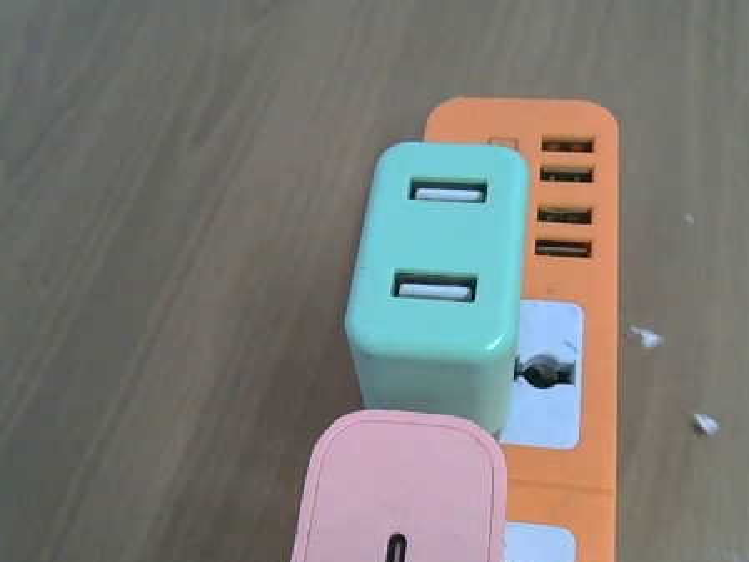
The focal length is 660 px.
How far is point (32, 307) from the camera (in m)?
0.192
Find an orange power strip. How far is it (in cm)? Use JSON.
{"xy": [563, 489], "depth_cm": 12.7}
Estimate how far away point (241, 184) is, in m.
0.206
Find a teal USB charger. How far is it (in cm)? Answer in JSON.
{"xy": [432, 314], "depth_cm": 9.6}
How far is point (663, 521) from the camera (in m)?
0.155
